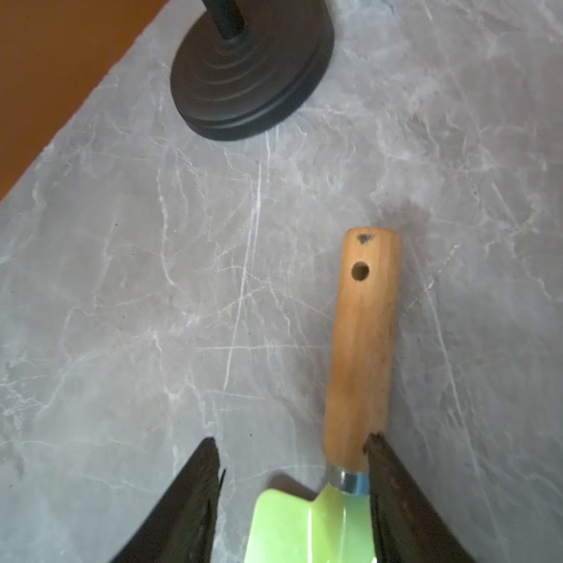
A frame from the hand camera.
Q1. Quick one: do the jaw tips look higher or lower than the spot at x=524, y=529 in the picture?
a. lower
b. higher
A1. b

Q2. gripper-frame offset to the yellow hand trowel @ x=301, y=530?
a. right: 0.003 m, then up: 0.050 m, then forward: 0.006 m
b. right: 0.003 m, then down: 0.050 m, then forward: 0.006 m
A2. b

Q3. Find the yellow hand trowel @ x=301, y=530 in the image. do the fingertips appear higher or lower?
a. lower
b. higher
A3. b

